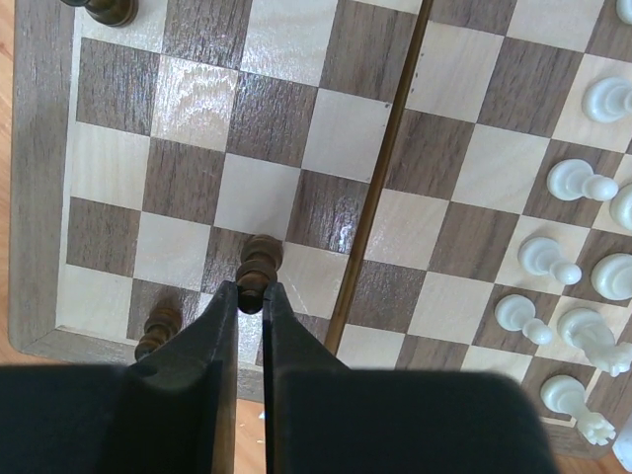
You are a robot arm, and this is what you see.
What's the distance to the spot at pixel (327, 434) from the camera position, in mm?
Roughly 33 mm from the viewpoint.

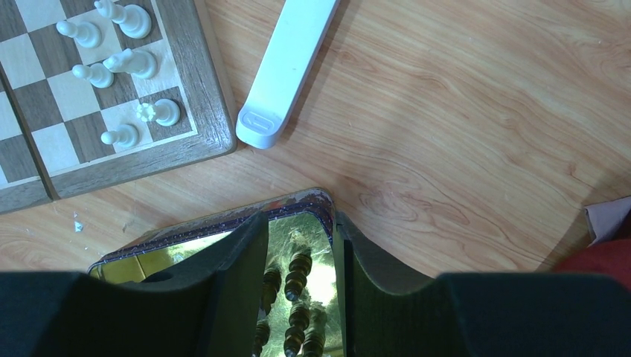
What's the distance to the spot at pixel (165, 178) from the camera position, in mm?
Roughly 252 mm from the viewpoint.

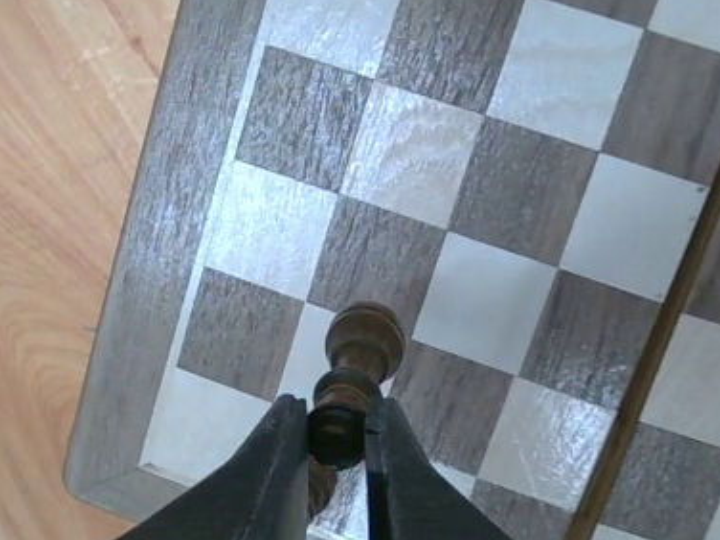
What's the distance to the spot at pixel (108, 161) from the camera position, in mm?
Roughly 255 mm from the viewpoint.

